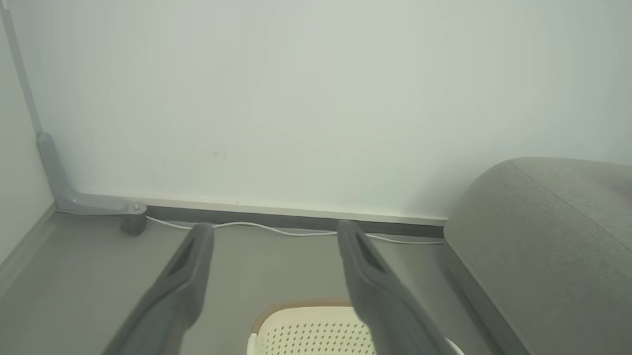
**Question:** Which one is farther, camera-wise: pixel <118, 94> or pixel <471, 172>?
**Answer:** Pixel <471, 172>, it's more distant.

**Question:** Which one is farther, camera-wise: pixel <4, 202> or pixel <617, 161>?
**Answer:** Pixel <617, 161>, it's more distant.

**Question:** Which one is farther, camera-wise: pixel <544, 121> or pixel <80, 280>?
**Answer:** Pixel <544, 121>, it's more distant.

